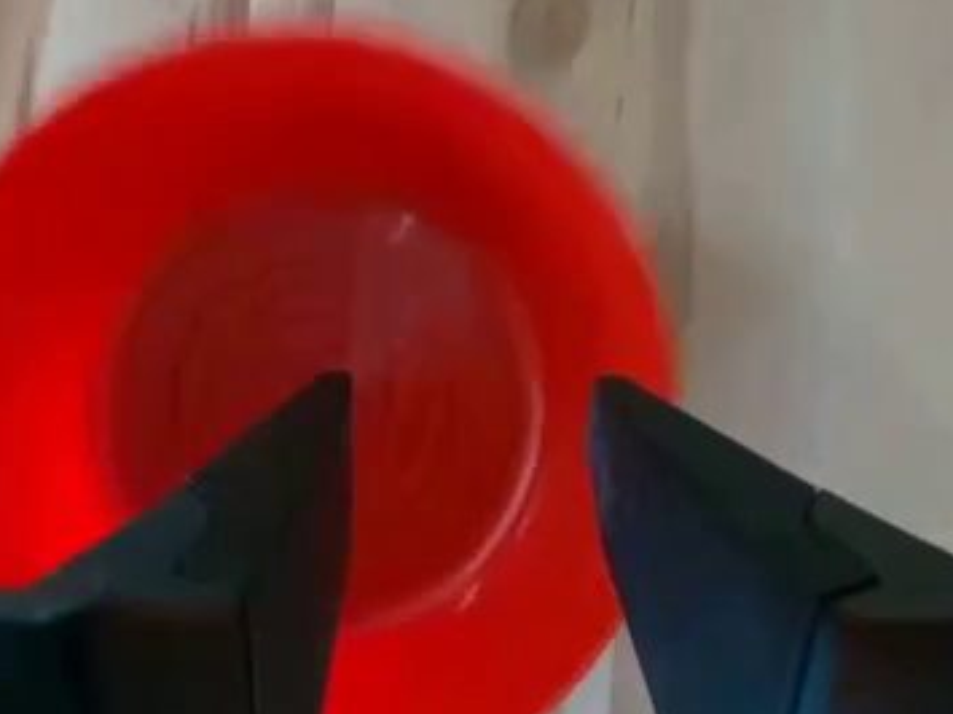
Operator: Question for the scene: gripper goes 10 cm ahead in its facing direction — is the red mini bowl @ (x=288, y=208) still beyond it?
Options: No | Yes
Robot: No
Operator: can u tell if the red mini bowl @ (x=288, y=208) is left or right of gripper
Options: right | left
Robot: left
